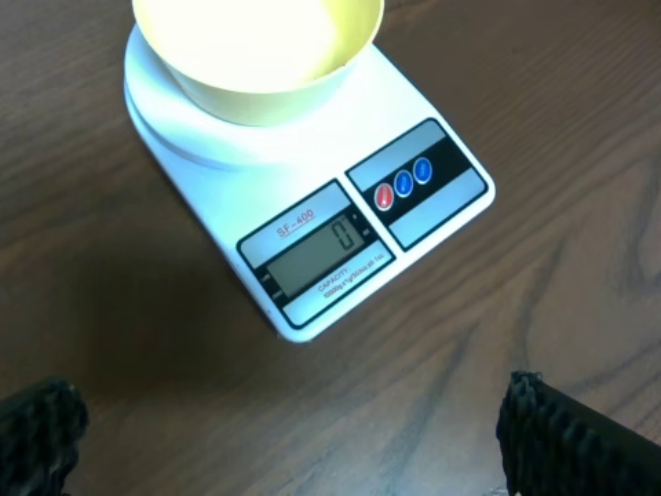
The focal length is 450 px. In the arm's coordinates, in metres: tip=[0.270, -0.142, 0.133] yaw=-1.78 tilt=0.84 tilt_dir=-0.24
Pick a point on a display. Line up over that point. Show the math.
Display: at (320, 248)
Spot straight below the gripper: (281, 419)
Error right in the picture ~ 0.018 m
Error up in the picture ~ 0.085 m
Picture right, in the arm's axes = (cos(yaw), sin(yaw)) = (cos(-1.78), sin(-1.78)) = (-0.208, -0.978)
Picture up, in the arm's axes = (-sin(yaw), cos(yaw)) = (0.978, -0.208)
Move = error right * picture right + error up * picture up = 0.018 * (-0.208, -0.978) + 0.085 * (0.978, -0.208) = (0.079, -0.035) m
Target = tip + move = (0.270, -0.142) + (0.079, -0.035) = (0.349, -0.177) m
Length of the move = sqrt(0.079**2 + (-0.035)**2) = 0.086 m
Lined up to begin with (within 0.02 m)? 0.086 >= 0.02, so no
